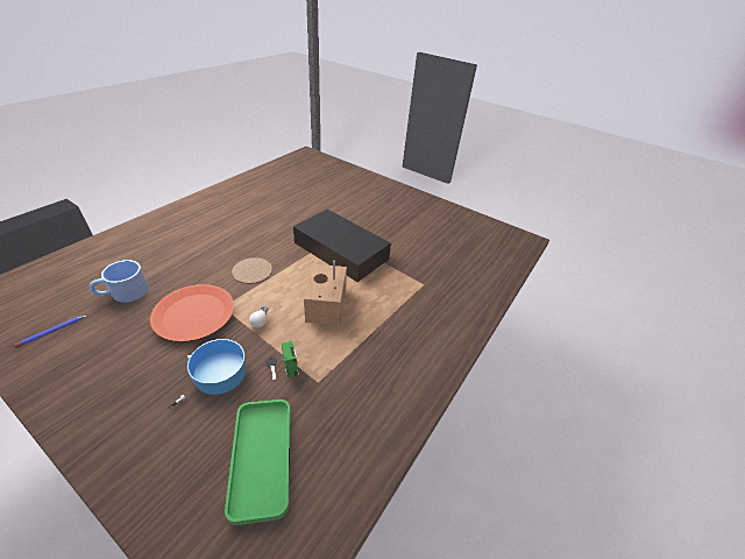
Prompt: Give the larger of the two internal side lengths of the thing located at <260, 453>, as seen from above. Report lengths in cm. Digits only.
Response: 18.5

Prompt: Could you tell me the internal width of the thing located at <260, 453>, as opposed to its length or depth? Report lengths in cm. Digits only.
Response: 8.4

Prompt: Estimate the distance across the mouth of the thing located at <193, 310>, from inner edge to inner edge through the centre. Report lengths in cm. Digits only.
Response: 16.8

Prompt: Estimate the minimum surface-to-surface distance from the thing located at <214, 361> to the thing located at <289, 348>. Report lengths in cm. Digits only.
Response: 7.2

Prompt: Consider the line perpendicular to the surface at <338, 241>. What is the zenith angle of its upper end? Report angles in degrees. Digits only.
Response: 0

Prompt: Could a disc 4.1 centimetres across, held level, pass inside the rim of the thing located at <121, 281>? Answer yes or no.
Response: yes

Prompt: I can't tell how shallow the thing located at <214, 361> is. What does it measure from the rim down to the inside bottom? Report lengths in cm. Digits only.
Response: 3.4

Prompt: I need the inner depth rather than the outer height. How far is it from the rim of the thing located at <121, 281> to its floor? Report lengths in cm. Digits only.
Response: 6.1

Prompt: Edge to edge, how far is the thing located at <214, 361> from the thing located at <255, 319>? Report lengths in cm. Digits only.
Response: 6.8

